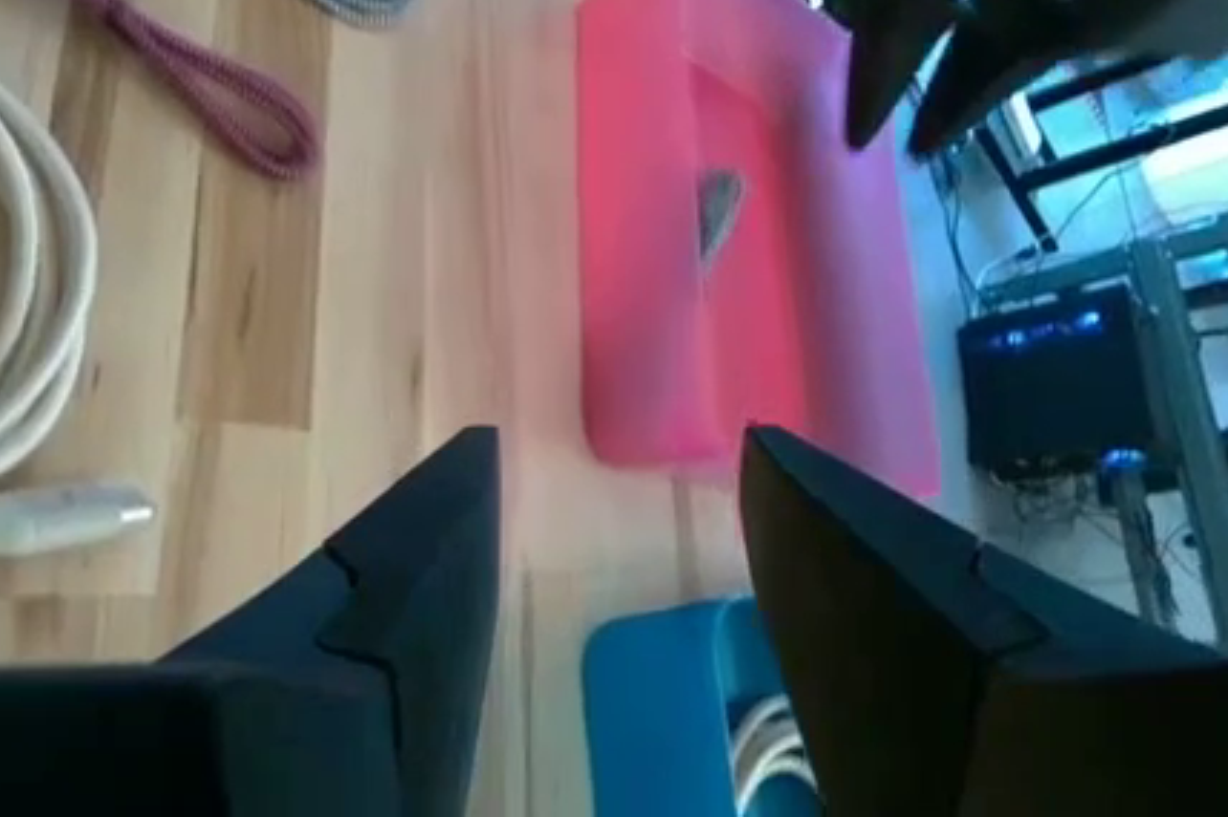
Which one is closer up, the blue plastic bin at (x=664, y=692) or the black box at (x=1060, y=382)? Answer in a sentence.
Measured from the camera, the closer of the blue plastic bin at (x=664, y=692) and the black box at (x=1060, y=382) is the blue plastic bin.

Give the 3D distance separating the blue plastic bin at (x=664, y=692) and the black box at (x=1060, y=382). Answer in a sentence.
The distance separating the blue plastic bin at (x=664, y=692) and the black box at (x=1060, y=382) is roughly 2740 millimeters.

